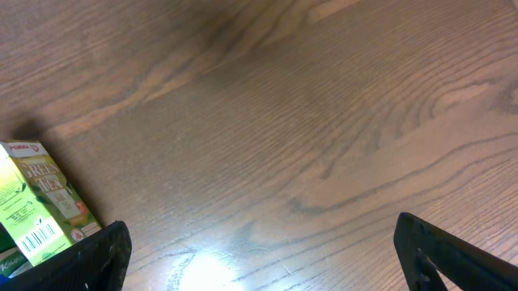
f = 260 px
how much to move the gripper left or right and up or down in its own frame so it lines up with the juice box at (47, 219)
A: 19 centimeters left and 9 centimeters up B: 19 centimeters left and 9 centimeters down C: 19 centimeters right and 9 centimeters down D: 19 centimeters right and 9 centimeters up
B

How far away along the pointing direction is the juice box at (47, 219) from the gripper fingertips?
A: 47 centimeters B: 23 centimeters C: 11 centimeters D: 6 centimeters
C

